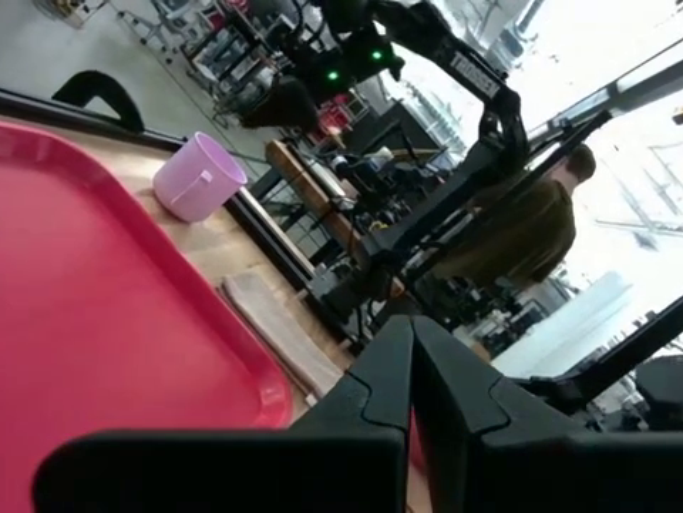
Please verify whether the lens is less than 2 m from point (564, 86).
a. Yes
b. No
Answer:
b. No
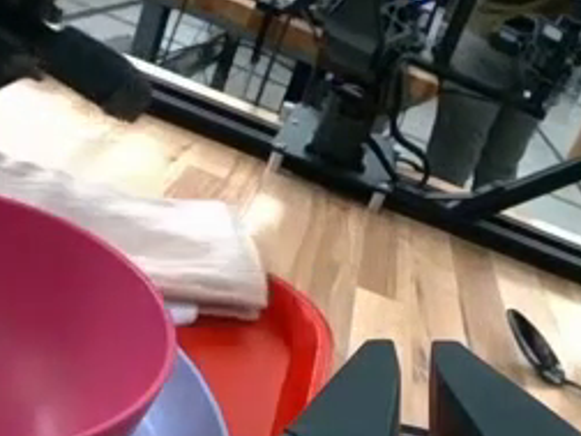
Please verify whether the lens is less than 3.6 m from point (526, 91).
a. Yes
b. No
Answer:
a. Yes
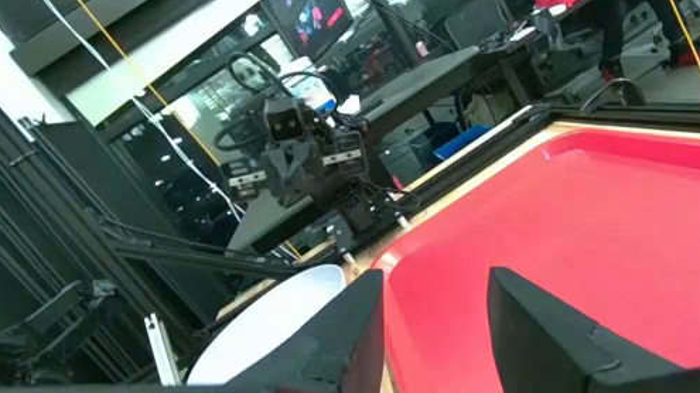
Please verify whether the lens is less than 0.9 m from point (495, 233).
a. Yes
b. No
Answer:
a. Yes
